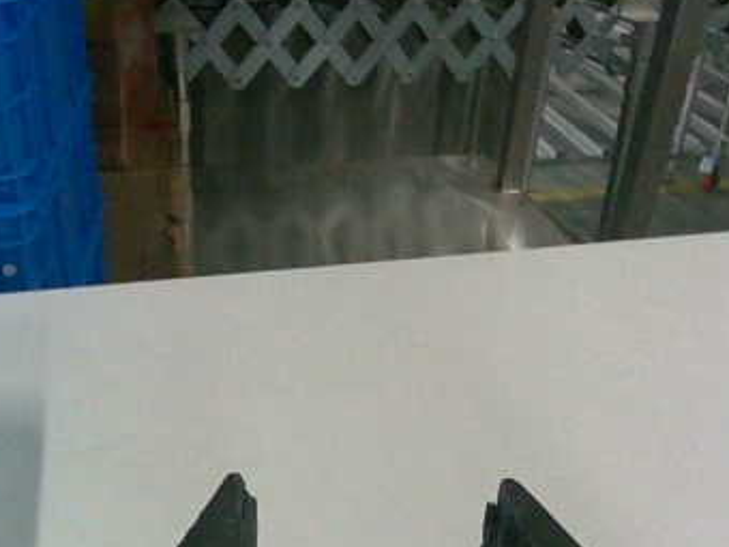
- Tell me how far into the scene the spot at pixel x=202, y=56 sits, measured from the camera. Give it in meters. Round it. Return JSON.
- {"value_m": 1.55}
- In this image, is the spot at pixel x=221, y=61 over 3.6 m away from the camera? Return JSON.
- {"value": false}
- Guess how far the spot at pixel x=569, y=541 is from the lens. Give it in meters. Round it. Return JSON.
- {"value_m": 0.09}
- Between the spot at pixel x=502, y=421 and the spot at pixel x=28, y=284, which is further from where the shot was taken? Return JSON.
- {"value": "spot at pixel x=28, y=284"}
